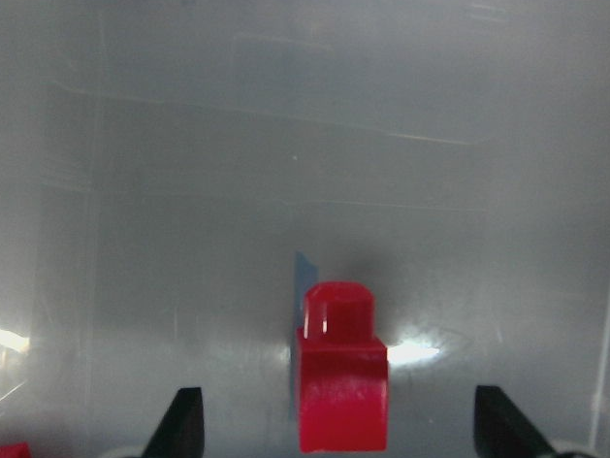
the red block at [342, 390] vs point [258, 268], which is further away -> point [258, 268]
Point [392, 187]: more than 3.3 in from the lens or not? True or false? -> true
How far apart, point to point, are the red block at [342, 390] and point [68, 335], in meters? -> ~0.113 m
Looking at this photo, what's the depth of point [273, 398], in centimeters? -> ~19.0 cm
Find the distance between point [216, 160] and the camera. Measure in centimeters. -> ~18.2 cm
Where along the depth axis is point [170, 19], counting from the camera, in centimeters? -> ~17.7 cm
